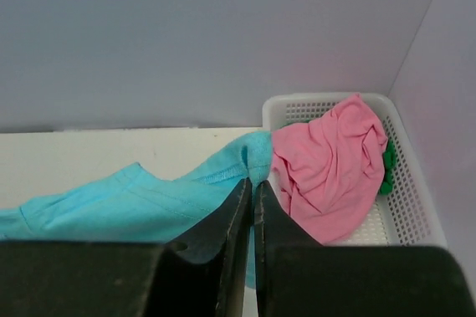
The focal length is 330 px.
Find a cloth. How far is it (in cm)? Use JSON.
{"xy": [328, 159], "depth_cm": 59.6}
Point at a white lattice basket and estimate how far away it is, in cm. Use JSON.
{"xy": [402, 217], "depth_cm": 58.0}
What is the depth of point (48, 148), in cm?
69.8
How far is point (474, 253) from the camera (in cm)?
43.7
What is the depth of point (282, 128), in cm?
63.3
